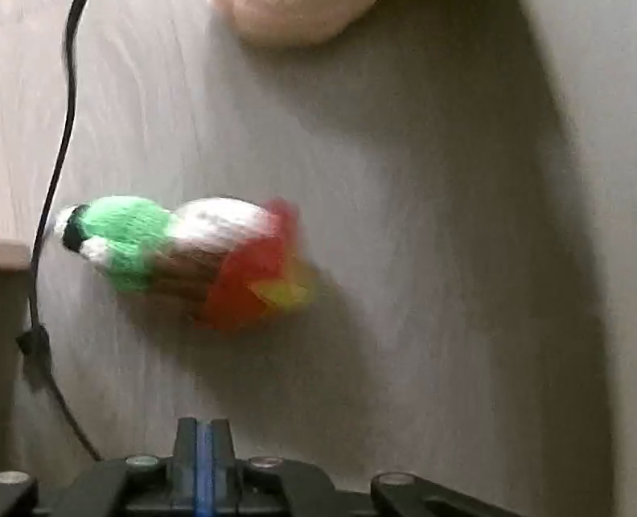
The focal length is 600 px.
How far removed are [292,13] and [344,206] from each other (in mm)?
111

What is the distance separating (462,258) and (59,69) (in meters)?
0.266

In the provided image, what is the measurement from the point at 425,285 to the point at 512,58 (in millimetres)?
139

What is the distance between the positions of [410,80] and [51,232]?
232 millimetres

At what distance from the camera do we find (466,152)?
1.045ft

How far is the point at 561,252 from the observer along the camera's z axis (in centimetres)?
31.5

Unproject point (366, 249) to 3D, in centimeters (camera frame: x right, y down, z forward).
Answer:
(2.6, -0.5, 32.2)

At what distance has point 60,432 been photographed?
34.2 centimetres

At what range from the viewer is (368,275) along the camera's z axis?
32.2 cm

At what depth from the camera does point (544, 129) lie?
0.313 meters

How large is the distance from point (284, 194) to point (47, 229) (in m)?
0.149

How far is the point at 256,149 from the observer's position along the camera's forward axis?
32.7cm

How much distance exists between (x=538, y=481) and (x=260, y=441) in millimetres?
168

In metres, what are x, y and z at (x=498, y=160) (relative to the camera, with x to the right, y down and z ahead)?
(0.100, -0.054, 0.316)

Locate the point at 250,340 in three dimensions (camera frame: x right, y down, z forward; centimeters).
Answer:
(-3.8, 4.6, 33.3)

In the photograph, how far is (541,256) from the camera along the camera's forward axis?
0.316m

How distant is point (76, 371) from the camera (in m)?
0.341

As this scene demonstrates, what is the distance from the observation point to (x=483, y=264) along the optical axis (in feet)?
1.041
